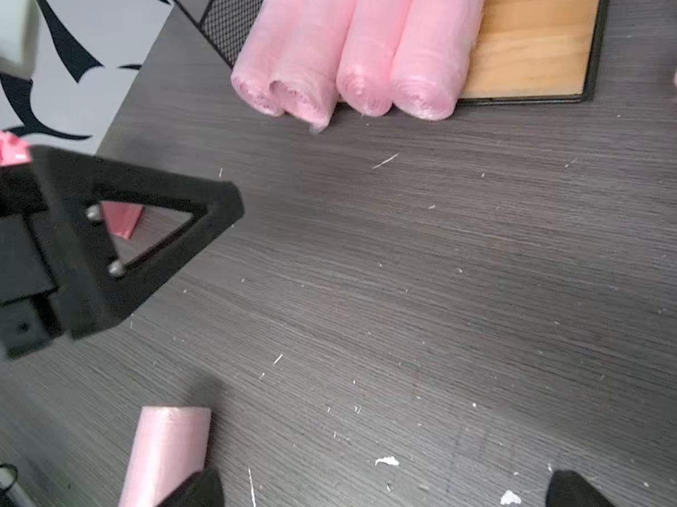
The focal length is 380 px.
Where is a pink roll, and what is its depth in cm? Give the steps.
Position in the image: (431, 64)
Opposite edges: (409, 13), (478, 31)
Apparent size = sqrt((478 - 409)**2 + (31 - 13)**2) = 71 px
Actual size ~ 5.0 cm
Depth = focal length * actual size / apparent size = 380 * 5.0 / 71 = 26.8 cm
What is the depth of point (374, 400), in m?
0.255
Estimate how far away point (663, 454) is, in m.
0.189
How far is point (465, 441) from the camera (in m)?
0.226
